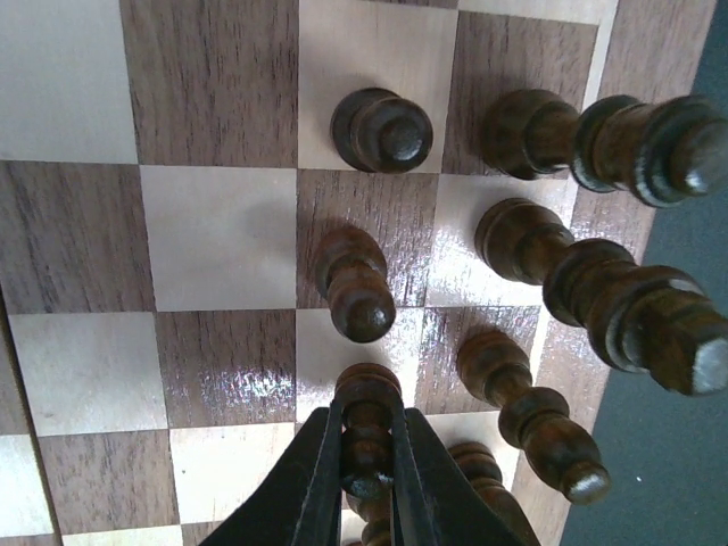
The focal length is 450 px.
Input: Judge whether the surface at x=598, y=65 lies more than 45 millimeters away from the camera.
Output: yes
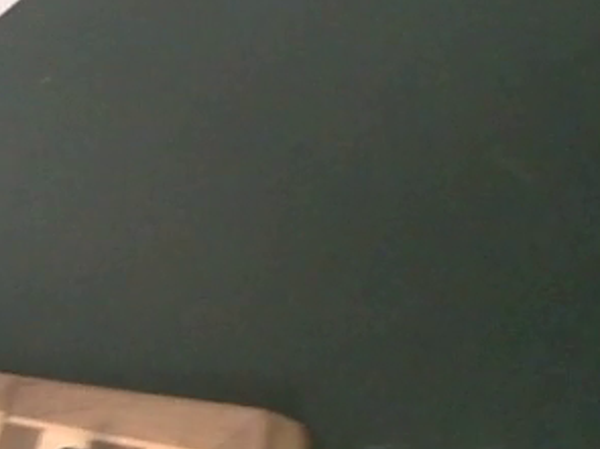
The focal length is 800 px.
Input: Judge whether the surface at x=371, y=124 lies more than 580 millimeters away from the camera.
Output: no
